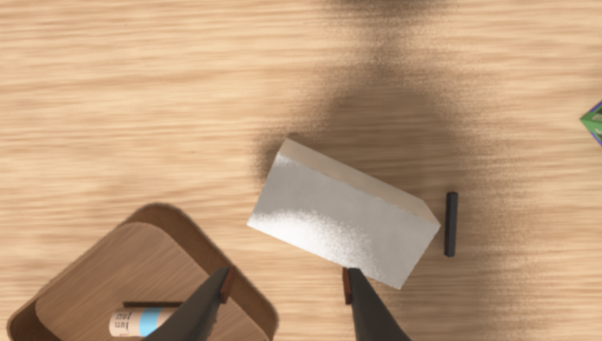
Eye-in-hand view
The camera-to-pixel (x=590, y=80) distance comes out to 184 mm.
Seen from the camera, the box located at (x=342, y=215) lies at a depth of 177 mm.
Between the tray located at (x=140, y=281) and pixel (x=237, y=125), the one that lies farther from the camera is the tray located at (x=140, y=281).
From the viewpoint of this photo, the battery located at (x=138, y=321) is 229 mm away.
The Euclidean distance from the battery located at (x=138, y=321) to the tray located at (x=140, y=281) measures 26 mm.
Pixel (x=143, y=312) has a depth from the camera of 233 mm.
